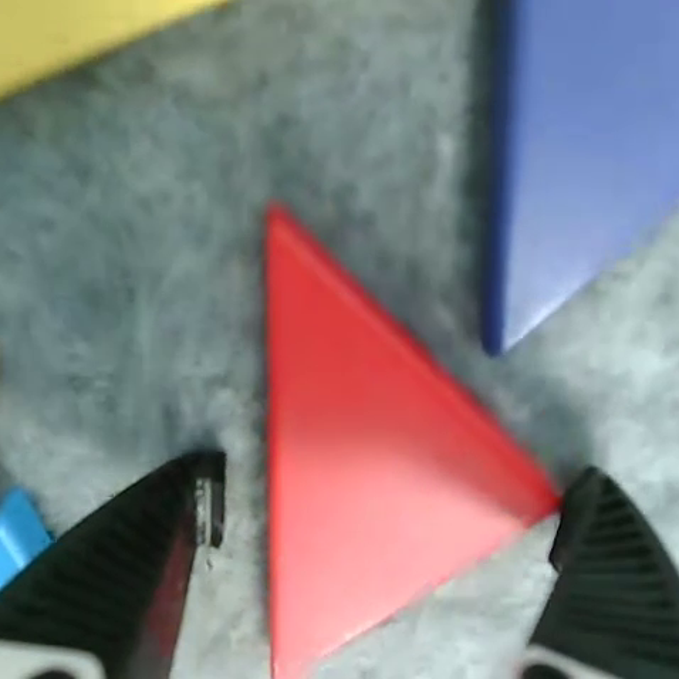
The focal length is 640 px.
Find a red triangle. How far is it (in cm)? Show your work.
Position in the image: (364, 468)
Edges: (269, 441), (513, 439)
Apparent size = sqrt((513 - 269)**2 + (441 - 439)**2) = 244 px
Real size ~ 4.0 cm
Depth = focal length * real size / apparent size = 640 * 4.0 / 244 = 10.5 cm
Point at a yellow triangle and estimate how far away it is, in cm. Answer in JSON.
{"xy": [53, 40], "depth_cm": 7.7}
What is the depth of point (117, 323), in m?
0.103
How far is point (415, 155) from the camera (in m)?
0.090
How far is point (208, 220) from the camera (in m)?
0.095
